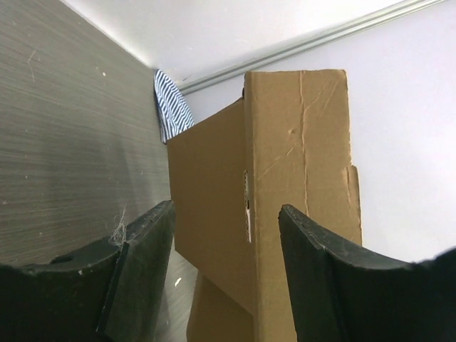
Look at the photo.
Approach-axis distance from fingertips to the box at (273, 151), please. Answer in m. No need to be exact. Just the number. 0.03
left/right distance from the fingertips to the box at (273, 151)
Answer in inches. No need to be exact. 1 to the right
